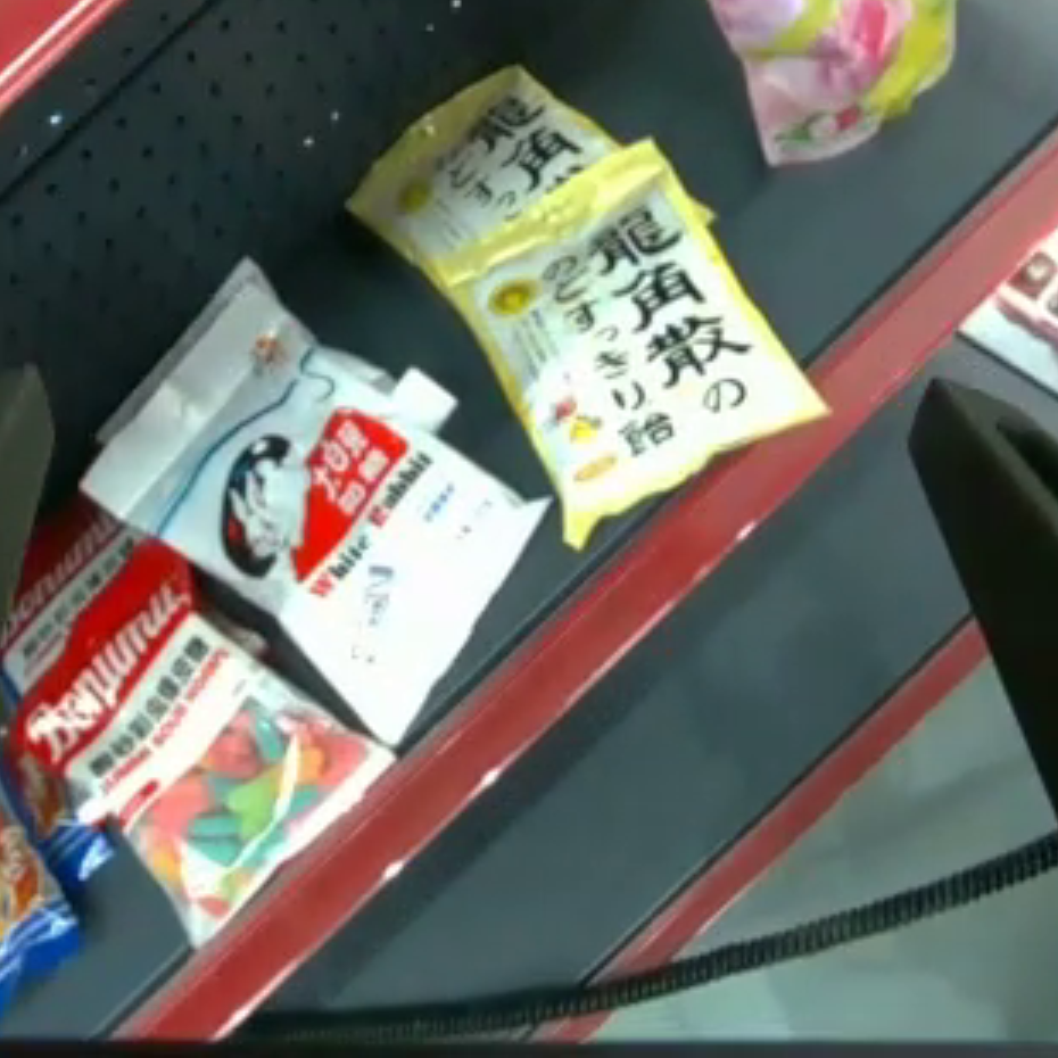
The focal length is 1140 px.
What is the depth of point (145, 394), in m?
0.64
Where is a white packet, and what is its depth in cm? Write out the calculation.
Pixel: (274, 462)
Opposite edges: (243, 594), (400, 404)
Size in pixels = √((400 - 243)² + (594 - 404)²) = 246 px
Actual size ≈ 12.1 cm
Depth = focal length × actual size / size in pixels = 1140 × 12.1 / 246 = 56.1 cm
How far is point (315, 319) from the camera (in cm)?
66.4
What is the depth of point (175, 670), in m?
0.55
